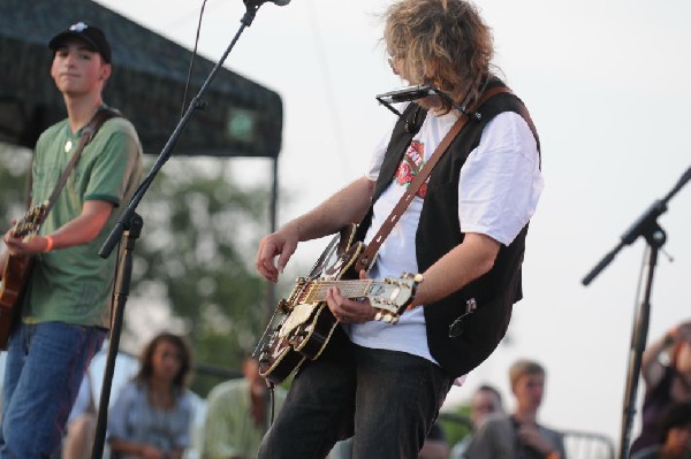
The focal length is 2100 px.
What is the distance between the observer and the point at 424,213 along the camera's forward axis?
666 centimetres

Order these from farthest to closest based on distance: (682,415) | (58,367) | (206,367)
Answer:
(206,367), (682,415), (58,367)

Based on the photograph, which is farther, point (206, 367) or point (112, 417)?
point (206, 367)

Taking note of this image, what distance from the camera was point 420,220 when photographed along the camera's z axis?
21.9 ft

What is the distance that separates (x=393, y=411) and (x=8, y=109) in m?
7.48

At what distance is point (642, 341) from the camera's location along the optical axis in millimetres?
9033

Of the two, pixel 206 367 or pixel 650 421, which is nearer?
pixel 650 421

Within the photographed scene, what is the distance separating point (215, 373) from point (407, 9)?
476 inches

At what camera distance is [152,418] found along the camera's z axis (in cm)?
1449

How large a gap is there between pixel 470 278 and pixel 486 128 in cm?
54

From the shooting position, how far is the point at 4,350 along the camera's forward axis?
29.1 ft

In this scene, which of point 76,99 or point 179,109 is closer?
point 76,99

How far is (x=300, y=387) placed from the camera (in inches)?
277

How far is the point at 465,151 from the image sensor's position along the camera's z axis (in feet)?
21.5

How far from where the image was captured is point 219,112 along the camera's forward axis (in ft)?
45.5

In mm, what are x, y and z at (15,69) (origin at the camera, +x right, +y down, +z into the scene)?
(-1999, -970, 12746)

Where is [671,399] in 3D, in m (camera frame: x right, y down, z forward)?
(1.95, 1.02, 12.60)

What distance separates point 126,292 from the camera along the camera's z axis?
7.74m

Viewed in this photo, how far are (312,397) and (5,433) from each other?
2.03 metres

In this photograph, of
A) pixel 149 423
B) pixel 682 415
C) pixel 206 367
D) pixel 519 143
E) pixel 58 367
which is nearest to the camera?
pixel 519 143

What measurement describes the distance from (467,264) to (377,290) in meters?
0.29

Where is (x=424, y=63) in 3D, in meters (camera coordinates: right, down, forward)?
(0.25, -0.52, 6.61)

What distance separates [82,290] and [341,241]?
1.76m
